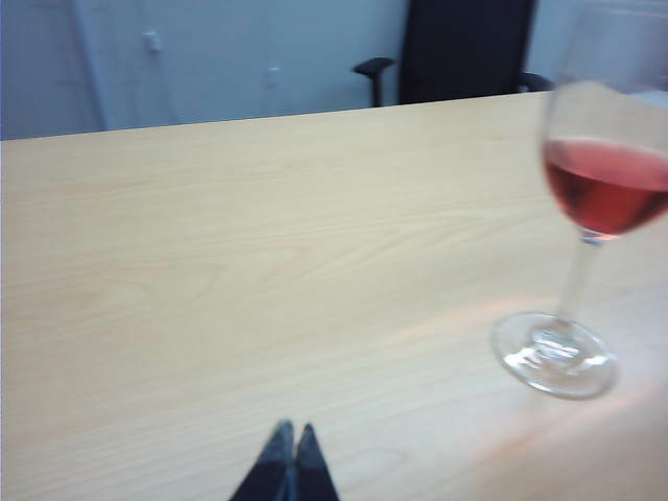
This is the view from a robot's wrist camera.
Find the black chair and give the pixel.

(464, 47)

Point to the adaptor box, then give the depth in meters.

This photo doesn't show any adaptor box.

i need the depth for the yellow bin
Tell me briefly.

There isn't a yellow bin in this view.

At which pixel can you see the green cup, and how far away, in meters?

This image doesn't seem to have a green cup in it.

